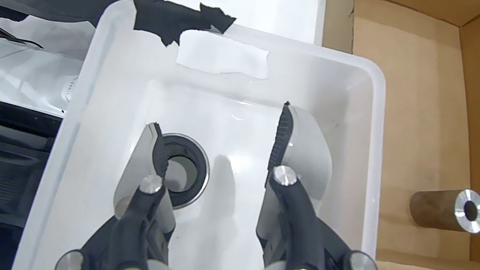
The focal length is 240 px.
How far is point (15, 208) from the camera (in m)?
0.47
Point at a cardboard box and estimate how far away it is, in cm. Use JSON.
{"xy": [404, 80], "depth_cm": 27.9}
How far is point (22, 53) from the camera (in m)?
0.48
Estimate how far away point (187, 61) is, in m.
0.21
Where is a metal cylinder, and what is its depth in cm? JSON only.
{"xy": [448, 210], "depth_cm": 20.1}
